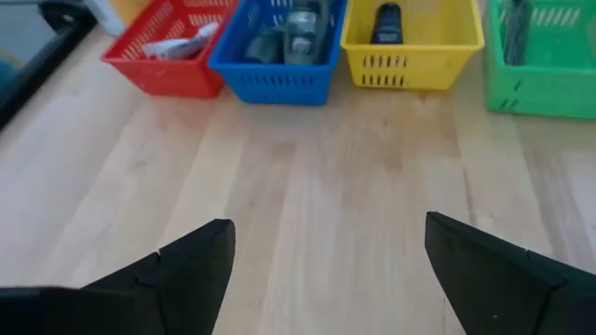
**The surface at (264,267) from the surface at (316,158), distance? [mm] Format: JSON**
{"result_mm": 101}

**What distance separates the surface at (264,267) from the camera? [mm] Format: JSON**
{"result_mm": 216}

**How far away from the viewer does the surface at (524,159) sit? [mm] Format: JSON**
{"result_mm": 234}

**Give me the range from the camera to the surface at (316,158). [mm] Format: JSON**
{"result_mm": 263}

